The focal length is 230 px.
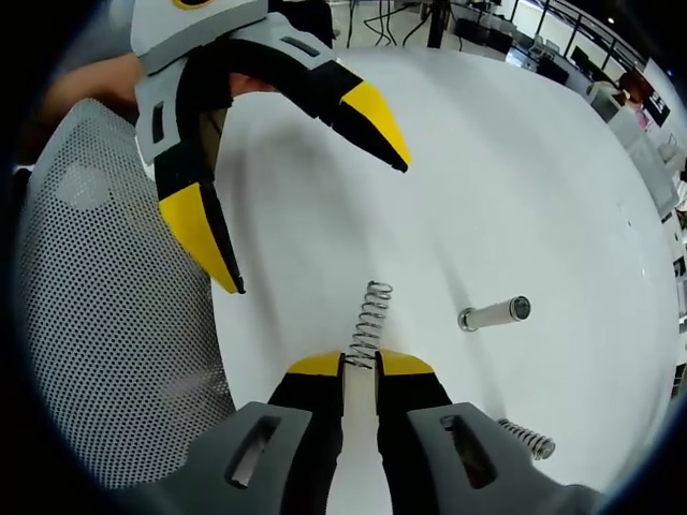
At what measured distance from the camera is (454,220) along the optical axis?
16.0 cm

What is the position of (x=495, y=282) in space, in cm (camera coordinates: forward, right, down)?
(14.2, 10.4, 2.2)

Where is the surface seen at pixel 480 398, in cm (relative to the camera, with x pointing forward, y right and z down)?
(11.2, 8.6, 9.8)

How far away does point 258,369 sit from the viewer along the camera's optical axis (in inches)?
4.92

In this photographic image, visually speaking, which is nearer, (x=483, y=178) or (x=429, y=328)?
(x=429, y=328)

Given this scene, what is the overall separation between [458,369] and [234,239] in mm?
185

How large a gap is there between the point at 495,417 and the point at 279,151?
0.284 m

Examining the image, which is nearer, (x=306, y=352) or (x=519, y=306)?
(x=519, y=306)

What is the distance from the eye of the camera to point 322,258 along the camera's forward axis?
0.498ft

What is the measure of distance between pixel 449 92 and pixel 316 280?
0.980 feet

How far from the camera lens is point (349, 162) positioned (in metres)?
0.182

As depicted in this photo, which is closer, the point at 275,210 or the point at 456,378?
the point at 456,378

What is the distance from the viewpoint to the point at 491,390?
11.4cm

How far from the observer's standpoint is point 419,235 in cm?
15.6

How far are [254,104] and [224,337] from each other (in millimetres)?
273

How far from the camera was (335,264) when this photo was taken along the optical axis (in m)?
0.150

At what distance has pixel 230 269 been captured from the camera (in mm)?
82
